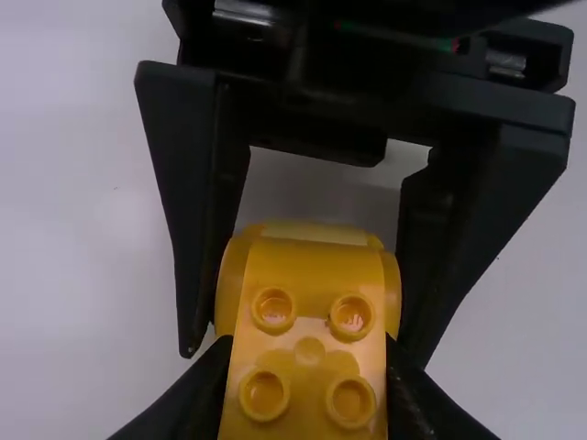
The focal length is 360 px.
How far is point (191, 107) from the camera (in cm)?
8.1
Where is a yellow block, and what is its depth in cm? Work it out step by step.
Pixel: (309, 302)
Edge pixels: (216, 330), (397, 330)
Apparent size = 397 − 216 = 181 px
Actual size ≈ 4.4 cm
Depth = focal length × actual size / apparent size = 360 × 4.4 / 181 = 8.8 cm
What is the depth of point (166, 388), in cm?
11.9
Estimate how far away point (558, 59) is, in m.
0.086
